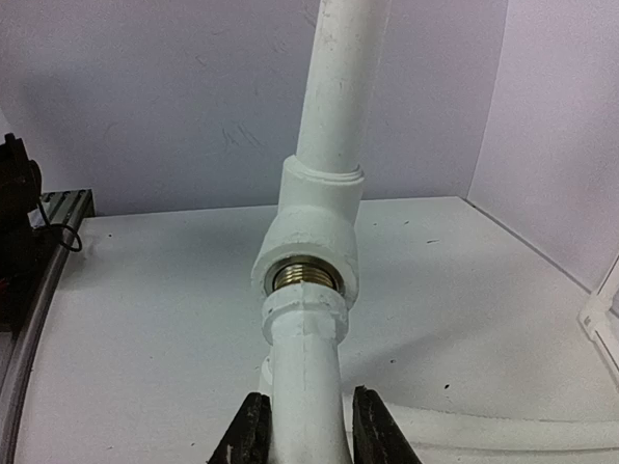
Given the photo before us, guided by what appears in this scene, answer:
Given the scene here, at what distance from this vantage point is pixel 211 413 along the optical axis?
247 millimetres

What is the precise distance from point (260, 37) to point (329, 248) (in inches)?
17.91

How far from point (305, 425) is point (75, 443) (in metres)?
0.24

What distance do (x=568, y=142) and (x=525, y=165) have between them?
0.11m

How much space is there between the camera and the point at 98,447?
19.8 centimetres

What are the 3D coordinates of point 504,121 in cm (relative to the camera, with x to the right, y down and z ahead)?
(39.0, -22.0, 62.3)

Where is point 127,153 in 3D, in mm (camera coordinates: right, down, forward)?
(-277, -119, 488)

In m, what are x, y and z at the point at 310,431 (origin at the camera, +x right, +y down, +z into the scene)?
(0.000, 0.047, 0.076)

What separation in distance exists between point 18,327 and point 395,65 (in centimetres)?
63.9

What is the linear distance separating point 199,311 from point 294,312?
26.5 centimetres

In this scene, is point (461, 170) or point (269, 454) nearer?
point (269, 454)

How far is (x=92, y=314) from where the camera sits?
1.038 feet

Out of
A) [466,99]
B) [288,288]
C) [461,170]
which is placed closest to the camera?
[288,288]

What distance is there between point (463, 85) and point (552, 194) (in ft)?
0.87

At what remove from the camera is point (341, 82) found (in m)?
0.12

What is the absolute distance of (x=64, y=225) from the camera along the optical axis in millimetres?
411

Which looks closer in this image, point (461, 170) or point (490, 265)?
point (490, 265)

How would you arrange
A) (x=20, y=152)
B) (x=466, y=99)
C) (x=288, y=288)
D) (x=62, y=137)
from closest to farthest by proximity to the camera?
(x=288, y=288) → (x=20, y=152) → (x=62, y=137) → (x=466, y=99)

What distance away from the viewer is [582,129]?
1.487ft

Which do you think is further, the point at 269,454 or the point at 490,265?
the point at 490,265

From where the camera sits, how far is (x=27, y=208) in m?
0.29

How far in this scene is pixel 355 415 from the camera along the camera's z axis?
8.1 cm

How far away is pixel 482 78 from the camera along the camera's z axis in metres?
0.61
